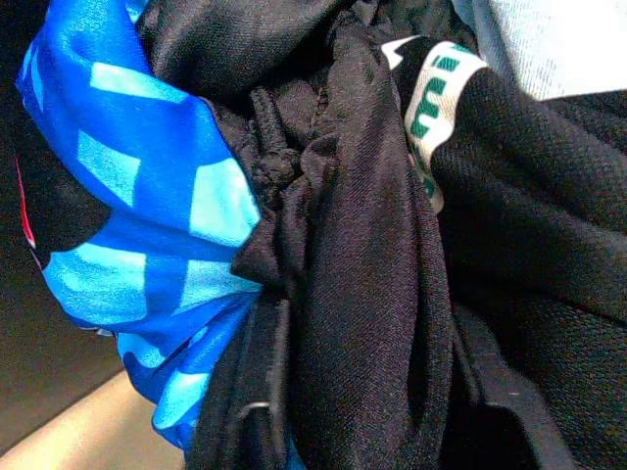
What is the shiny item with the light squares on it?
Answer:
It looks like a piece of silky blue fabric, perhaps part of a garment.
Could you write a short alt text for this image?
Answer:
Close-up of a gripper among crumpled black, blue and white fabrics.
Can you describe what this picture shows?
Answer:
It is a close-up of bunched-up fabric, with black cloth in the middle and on the right, shiny blue cloth with lighter blue squares on the left, a white strip with green lettering, and dark gripper fingers at the bottom.
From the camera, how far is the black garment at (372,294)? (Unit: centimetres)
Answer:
7.2 cm
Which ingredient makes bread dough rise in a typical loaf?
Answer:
Yeast
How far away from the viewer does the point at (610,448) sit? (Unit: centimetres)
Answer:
6.9 cm
